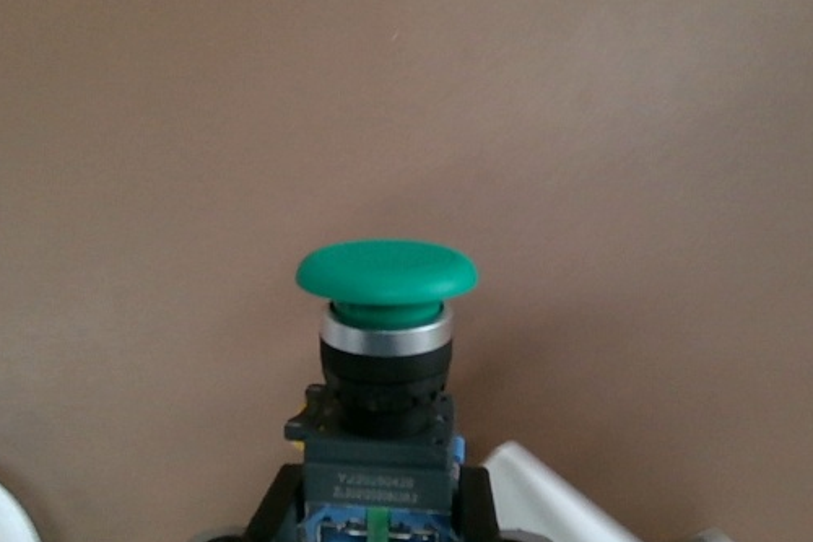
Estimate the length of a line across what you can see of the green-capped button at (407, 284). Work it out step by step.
Actual size ≈ 3.7 cm
Opposite edges: (299, 284), (473, 284)
Apparent size = 473 − 299 = 174 px
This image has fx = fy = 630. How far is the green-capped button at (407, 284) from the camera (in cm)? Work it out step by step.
Depth = focal length × actual size / apparent size = 630 × 3.7 / 174 = 13.4 cm
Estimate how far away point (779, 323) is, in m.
0.346
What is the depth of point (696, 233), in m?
0.347
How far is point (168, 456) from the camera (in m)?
0.404
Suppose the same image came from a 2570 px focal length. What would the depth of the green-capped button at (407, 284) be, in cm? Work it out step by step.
Depth = focal length × actual size / apparent size = 2570 × 3.7 / 174 = 54.6 cm
